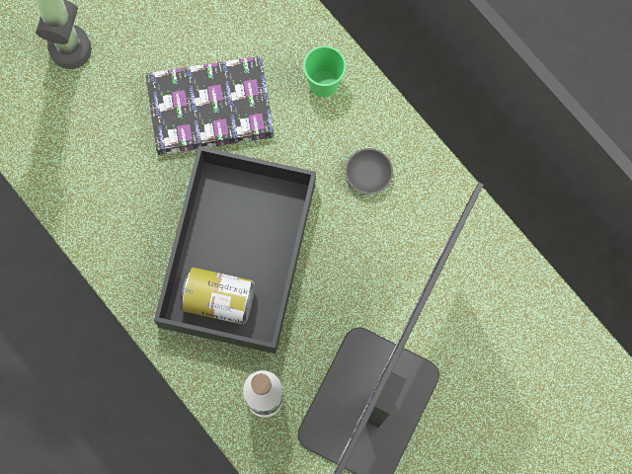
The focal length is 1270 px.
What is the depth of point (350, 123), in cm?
219.4
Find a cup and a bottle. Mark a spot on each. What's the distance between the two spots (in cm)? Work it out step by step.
Cup: pixel (324, 70), depth ~ 220.9 cm
Bottle: pixel (263, 393), depth ~ 185.9 cm
Offset across the image ~ 52.7 cm
Depth offset = 220.9 - 185.9 = 35.0 cm
Distance = sqrt(offset across the image**2 + depth offset**2) = sqrt(52.7**2 + 35.0**2) = 63.3 cm
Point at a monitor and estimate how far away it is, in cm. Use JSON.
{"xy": [358, 383], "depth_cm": 208.5}
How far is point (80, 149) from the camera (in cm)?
217.7
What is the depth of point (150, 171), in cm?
217.0
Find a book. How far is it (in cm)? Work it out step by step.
Pixel: (209, 106)
Opposite edges: (151, 114), (267, 96)
Span in the image = sqrt((267 - 151)**2 + (114 - 96)**2) = 117 px
True span ~ 19.8 cm
Depth = focal length * true span / span in the image = 1270 * 19.8 / 117 = 214.9 cm
